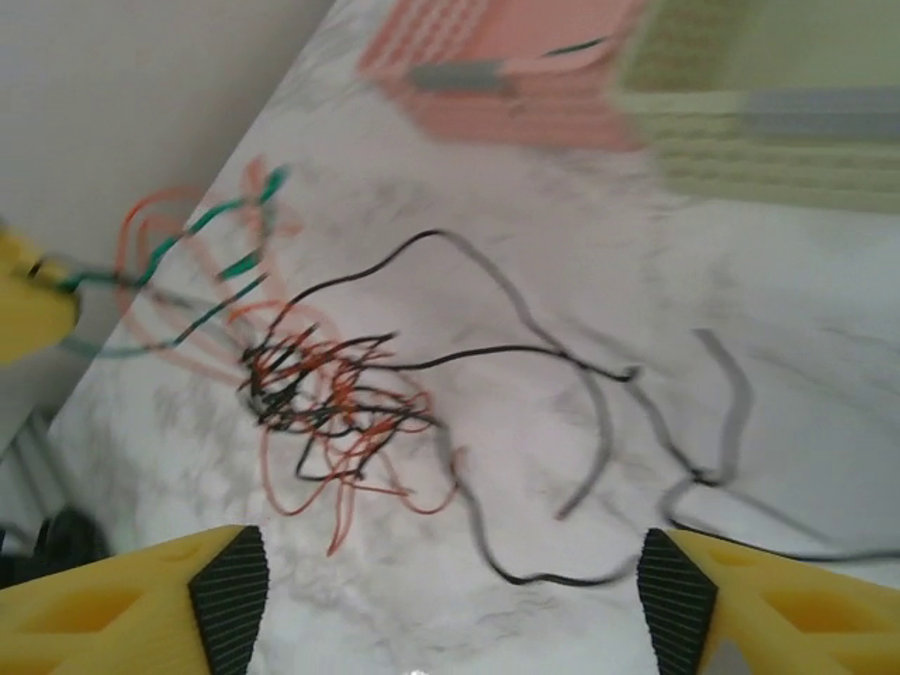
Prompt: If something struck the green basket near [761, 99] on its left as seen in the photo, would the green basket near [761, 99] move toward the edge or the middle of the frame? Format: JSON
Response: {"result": "the edge"}

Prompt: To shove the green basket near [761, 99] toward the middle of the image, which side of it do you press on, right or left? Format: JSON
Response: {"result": "right"}

